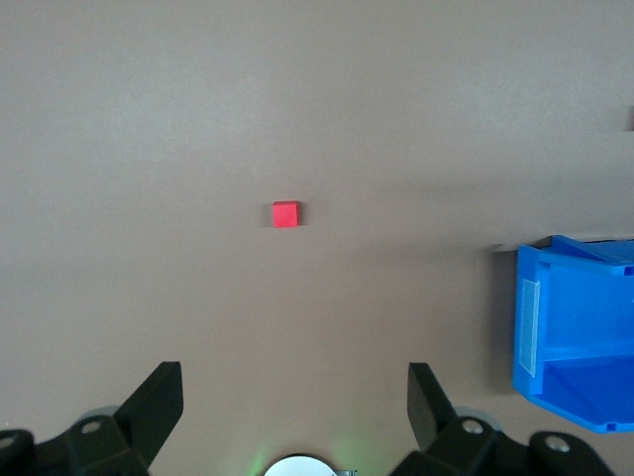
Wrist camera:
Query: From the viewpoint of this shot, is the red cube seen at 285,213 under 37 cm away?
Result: No
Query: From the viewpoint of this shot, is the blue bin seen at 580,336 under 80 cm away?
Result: Yes
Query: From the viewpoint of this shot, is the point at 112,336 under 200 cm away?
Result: Yes
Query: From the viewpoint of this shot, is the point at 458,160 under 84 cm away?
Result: Yes
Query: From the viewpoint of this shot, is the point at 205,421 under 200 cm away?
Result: Yes
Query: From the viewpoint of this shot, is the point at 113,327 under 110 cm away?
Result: Yes
